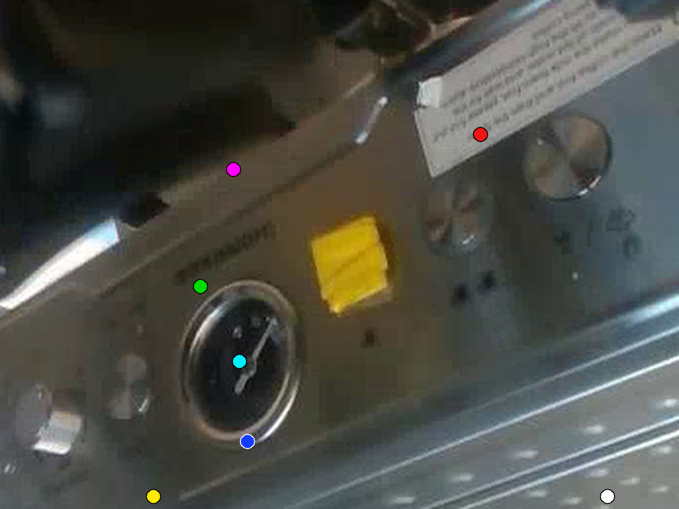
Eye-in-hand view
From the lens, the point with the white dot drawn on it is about 33.8 centimeters away.
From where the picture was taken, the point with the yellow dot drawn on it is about 32.8 centimeters away.
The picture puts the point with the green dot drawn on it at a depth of 33.5 centimeters.
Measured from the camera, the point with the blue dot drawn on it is 31.1 centimeters away.
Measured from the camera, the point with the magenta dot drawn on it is 33.9 centimeters away.
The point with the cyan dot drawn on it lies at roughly 31.9 centimeters from the camera.
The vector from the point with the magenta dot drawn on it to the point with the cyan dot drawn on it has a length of 5.7 centimeters.
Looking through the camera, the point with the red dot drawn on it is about 28.5 centimeters away.
